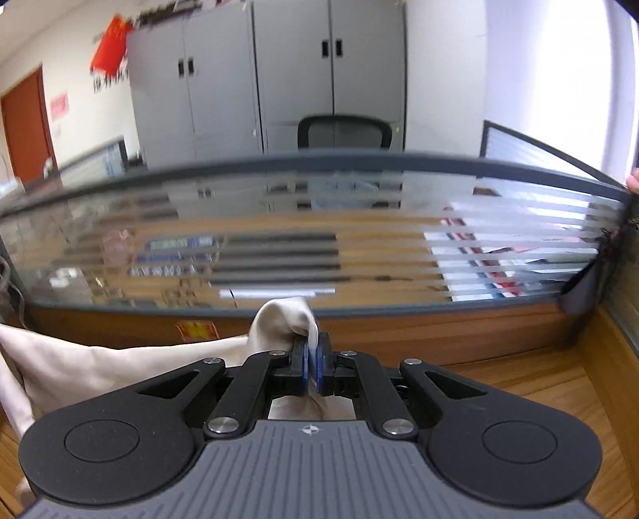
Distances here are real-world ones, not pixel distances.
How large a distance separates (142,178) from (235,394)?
334 mm

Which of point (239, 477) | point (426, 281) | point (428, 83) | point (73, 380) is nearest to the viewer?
point (239, 477)

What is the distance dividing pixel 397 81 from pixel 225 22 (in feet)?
4.48

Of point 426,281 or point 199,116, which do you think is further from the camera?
point 199,116

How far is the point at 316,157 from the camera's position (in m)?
0.31

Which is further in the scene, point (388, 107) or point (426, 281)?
point (388, 107)

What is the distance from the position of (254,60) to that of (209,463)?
7.713 ft

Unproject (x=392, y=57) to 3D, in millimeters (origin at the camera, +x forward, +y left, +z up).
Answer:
(1807, -556, 1497)

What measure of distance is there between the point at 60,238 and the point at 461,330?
65.5 cm

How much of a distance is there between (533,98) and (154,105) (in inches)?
97.89

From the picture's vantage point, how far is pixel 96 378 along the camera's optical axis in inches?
5.97

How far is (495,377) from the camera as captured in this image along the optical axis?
0.44 m

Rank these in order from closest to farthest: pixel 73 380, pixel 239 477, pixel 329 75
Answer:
1. pixel 239 477
2. pixel 73 380
3. pixel 329 75

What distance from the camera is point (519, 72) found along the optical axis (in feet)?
2.59

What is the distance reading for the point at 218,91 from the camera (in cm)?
191.4

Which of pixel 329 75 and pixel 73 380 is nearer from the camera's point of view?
pixel 73 380

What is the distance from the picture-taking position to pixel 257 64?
71.50 inches

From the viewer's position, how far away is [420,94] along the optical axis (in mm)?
1648

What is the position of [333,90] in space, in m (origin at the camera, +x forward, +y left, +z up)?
(1.949, -0.110, 1.243)

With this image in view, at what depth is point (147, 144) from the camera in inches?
81.70

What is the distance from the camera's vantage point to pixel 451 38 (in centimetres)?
106.7

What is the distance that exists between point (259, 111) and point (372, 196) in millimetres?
2041

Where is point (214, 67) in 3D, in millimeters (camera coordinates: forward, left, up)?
(1803, 768, 1441)
